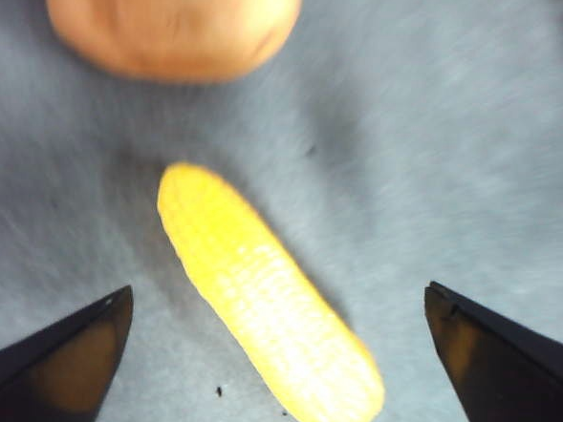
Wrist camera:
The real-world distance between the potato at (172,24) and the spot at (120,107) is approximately 2 inches.
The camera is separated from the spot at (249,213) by 7 inches.
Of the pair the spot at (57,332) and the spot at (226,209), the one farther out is the spot at (226,209).
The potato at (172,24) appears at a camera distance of 6 inches.
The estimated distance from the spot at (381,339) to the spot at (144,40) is 7 inches.
